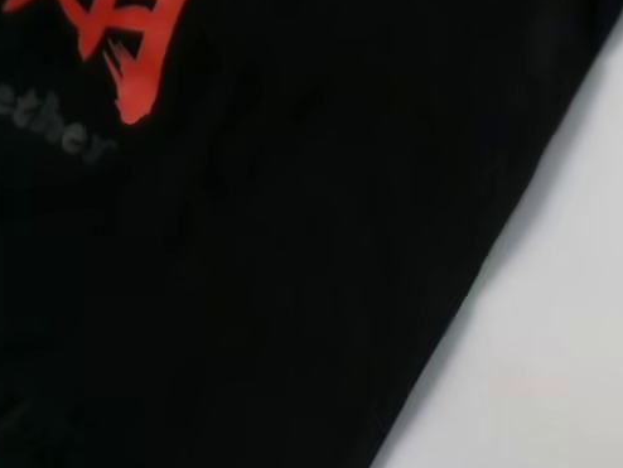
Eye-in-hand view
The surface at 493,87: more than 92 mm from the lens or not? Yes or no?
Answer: yes
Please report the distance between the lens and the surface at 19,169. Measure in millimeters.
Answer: 237 mm
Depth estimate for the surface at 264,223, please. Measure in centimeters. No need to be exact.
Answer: 23 cm
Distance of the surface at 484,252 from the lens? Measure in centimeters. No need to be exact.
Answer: 22 cm
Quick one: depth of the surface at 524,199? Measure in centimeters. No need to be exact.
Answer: 21 cm
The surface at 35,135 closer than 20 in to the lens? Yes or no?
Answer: yes
